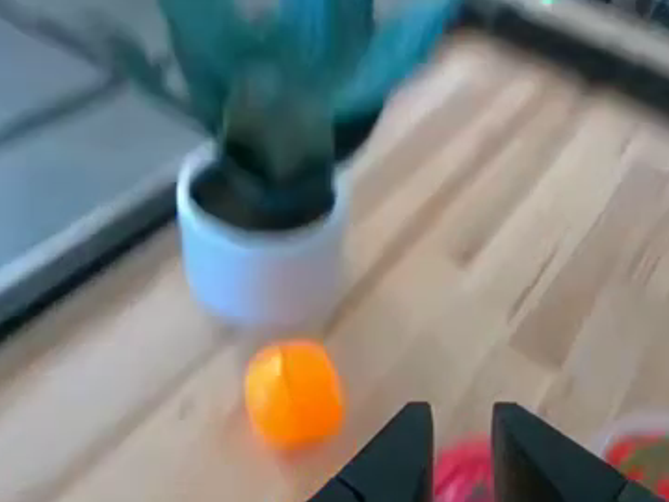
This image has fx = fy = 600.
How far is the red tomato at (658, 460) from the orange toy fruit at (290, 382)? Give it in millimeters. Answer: They're about 191 mm apart.
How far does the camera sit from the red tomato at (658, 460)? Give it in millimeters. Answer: The red tomato at (658, 460) sits about 303 mm away.
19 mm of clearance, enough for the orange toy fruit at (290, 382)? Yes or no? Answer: No
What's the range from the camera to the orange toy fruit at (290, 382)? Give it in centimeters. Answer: It's 30.7 cm away.
